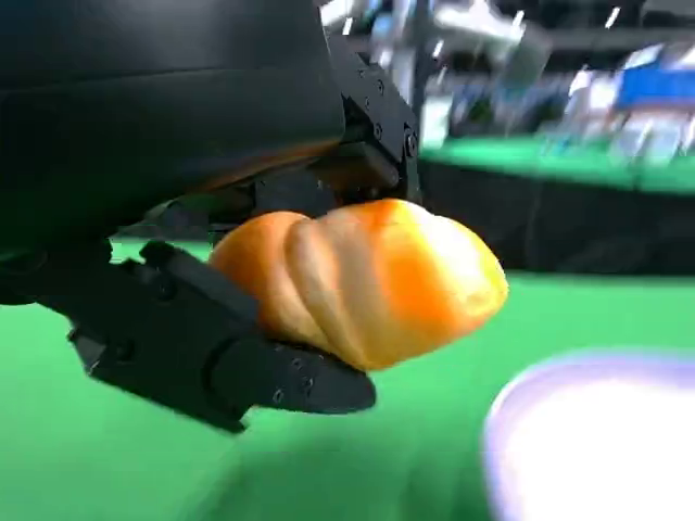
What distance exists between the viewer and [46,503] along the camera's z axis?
0.173m

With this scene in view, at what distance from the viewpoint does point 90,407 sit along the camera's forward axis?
0.777ft

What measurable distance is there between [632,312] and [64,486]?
423 mm

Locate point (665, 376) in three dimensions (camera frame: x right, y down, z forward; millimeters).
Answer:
(173, 63, 234)

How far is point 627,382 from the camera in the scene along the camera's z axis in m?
0.237

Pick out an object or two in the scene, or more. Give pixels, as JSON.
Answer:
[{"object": "bread", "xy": [364, 282]}]

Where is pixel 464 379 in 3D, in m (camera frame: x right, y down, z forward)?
(0.069, 0.073, 0.266)

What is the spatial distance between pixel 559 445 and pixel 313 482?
0.117m

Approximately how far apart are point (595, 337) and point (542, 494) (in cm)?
19.3

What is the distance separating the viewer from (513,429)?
20.5 cm

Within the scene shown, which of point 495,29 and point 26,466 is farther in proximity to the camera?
point 495,29

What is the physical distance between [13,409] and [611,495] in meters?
0.302

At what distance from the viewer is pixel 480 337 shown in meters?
0.324

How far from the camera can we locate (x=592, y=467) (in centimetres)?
19.0

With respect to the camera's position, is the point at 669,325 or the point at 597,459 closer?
the point at 597,459

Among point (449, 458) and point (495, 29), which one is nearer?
point (449, 458)

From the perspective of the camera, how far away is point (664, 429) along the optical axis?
214 mm

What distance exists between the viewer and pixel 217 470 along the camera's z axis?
191 mm
